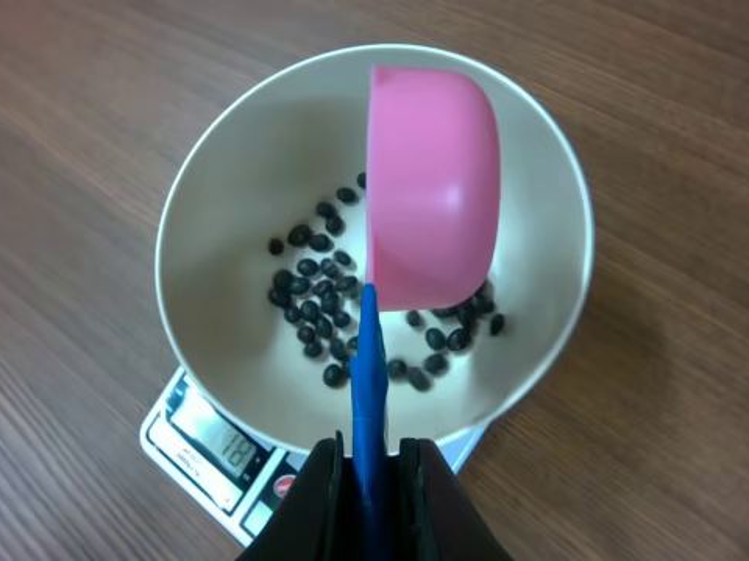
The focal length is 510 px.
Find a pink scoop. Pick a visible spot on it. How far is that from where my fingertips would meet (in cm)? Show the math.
Where the fingertips would meet: pixel (377, 465), depth ≈ 9.5 cm
Pink scoop: pixel (434, 173), depth ≈ 12.6 cm
Ahead = object depth − fingertip depth = 12.6 − 9.5 = 3.1 cm
Right of the fingertips ≈ 1.4 cm
Down from the fingertips ≈ -6.1 cm
Distance = √(ahead² + right² + down²) = √(3.1² + 1.4² + (-6.1)²) = 7.0 cm
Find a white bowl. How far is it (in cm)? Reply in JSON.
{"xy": [278, 153], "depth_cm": 24.2}
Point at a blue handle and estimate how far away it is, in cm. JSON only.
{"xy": [364, 384], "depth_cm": 8.9}
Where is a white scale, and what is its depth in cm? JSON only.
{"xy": [230, 468], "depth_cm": 25.9}
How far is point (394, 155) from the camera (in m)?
0.127
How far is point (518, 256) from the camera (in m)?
0.234
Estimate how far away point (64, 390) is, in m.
0.311
